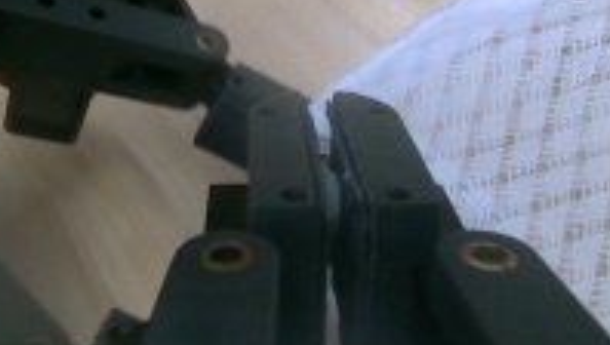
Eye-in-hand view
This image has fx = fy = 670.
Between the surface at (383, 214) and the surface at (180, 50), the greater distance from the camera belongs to the surface at (180, 50).
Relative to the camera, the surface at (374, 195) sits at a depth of 8.9 centimetres.
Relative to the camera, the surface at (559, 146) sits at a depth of 15.4 centimetres.
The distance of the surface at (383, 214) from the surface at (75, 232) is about 14.8 centimetres.
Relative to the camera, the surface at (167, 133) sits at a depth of 20.8 centimetres.
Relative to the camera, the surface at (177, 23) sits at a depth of 15.0 centimetres.
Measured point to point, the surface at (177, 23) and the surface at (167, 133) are 6.3 centimetres apart.
